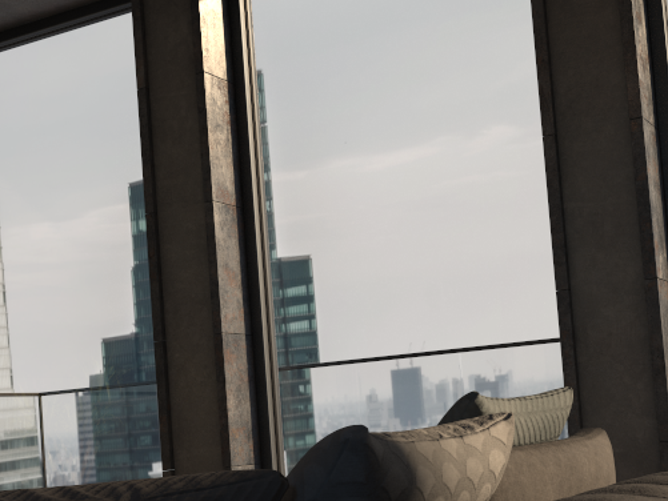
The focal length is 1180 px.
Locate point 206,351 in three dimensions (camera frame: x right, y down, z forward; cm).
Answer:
(-58, 46, 533)

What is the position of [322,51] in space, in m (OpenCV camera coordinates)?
(-0.06, -0.91, 5.51)

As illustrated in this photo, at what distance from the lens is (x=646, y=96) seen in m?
4.59

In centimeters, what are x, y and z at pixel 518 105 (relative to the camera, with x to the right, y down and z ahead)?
(76, -60, 504)

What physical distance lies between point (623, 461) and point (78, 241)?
3.05 meters

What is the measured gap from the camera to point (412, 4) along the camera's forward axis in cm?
532

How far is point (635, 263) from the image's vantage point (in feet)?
14.7

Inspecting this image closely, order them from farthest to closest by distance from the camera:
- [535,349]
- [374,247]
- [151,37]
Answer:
[151,37], [374,247], [535,349]

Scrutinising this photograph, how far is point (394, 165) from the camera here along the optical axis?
17.3 ft

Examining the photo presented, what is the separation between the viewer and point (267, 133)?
18.4 ft

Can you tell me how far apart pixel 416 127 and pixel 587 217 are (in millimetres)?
992

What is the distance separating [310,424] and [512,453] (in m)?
3.44

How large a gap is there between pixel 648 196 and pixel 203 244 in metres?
2.00

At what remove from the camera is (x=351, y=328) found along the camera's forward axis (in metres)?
5.30

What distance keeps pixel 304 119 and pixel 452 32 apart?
2.57 ft

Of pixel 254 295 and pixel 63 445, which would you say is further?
pixel 63 445

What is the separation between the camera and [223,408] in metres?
5.22

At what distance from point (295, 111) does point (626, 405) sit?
209 cm

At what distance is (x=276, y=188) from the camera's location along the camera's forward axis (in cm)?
555

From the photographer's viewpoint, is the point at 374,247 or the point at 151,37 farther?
the point at 151,37

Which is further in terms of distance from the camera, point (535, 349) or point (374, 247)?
point (374, 247)

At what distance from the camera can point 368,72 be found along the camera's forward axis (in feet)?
17.7

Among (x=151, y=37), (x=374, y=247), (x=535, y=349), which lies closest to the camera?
(x=535, y=349)
